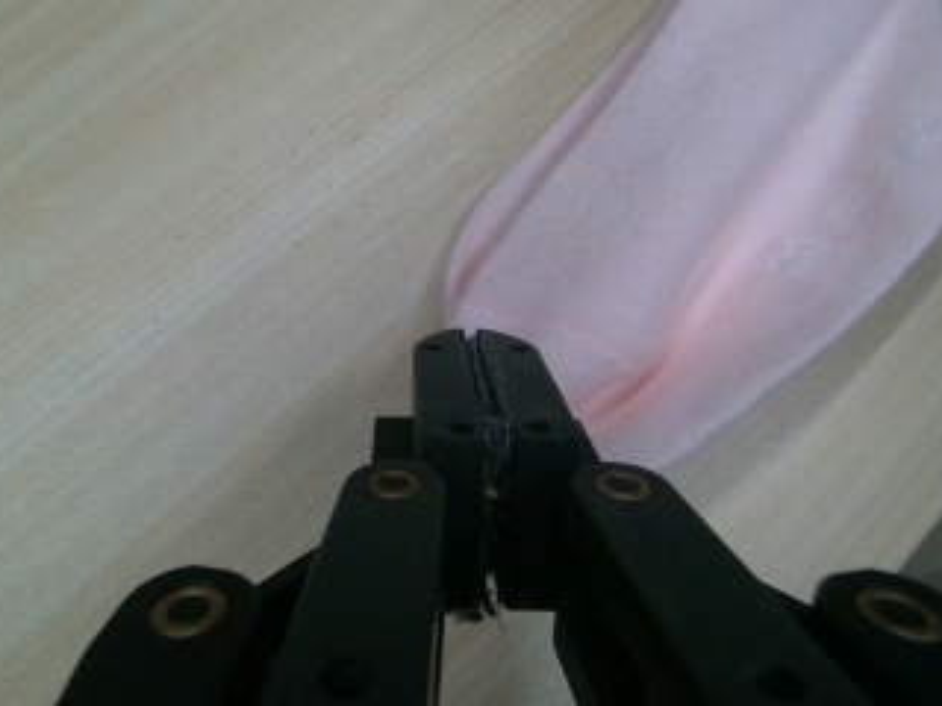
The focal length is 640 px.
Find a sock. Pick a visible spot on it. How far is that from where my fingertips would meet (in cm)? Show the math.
Where the fingertips would meet: pixel (469, 395), depth ≈ 11.4 cm
Sock: pixel (763, 222), depth ≈ 13.0 cm
Forward = object depth - fingertip depth = 13.0 - 11.4 = 1.6 cm
Right of the fingertips ≈ 6.2 cm
Down from the fingertips ≈ -3.4 cm
Distance = √(forward² + right² + down²) = √(1.6² + 6.2² + (-3.4)²) = 7.2 cm
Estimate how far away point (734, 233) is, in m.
0.129
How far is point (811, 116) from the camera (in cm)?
13.6
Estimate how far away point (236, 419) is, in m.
0.130
